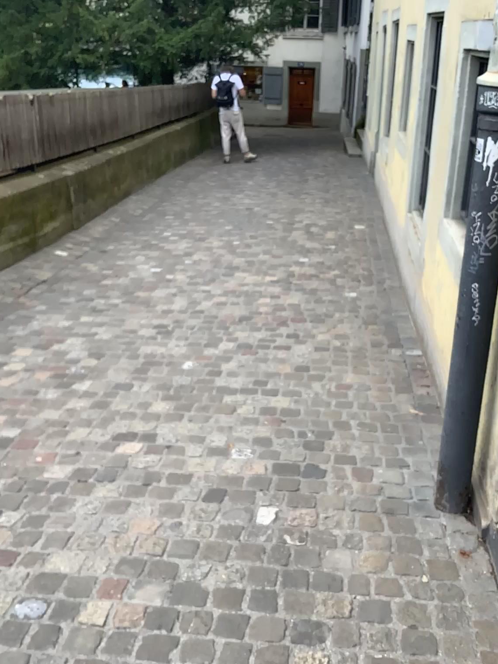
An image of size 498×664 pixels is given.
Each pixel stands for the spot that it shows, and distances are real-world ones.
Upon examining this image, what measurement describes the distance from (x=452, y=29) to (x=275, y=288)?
2.02 meters

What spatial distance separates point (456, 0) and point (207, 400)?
2.41 metres

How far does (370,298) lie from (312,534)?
2.64 m

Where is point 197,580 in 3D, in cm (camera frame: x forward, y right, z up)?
(205, -15, -72)

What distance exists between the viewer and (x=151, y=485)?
2544 mm

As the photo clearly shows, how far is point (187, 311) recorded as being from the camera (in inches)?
176

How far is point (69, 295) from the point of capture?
488cm

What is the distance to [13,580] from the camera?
81.7 inches

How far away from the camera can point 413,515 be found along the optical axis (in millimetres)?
2350

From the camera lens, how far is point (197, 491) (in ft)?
8.20

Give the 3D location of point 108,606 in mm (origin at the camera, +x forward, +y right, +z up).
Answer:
(1962, -386, -755)

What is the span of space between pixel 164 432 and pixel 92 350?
1.08 m

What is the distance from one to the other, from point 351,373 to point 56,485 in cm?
155

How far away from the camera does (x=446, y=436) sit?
2483 millimetres

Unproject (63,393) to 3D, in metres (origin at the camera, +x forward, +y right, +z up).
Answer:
(3.30, -0.86, -0.29)

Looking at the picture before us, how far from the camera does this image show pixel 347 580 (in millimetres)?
2048

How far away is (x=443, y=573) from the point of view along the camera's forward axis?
2075 millimetres
